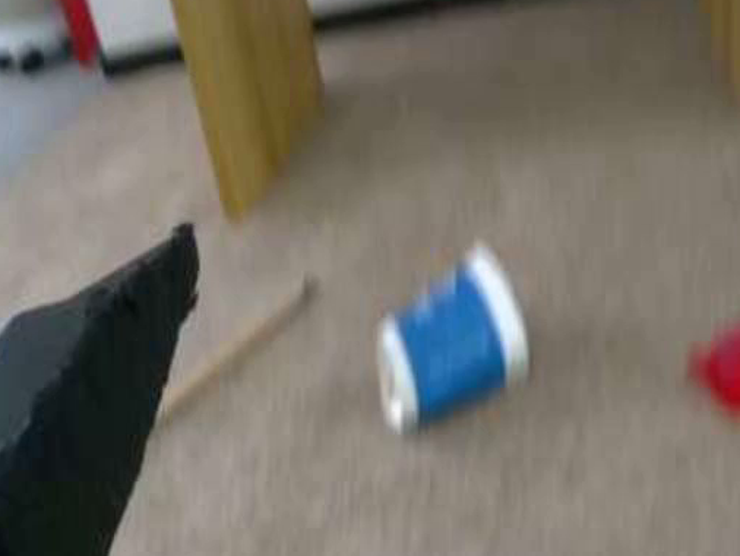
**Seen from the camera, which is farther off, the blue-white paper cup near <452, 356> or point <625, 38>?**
point <625, 38>

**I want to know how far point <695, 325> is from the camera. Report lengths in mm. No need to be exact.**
588

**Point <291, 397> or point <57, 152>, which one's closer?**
point <291, 397>

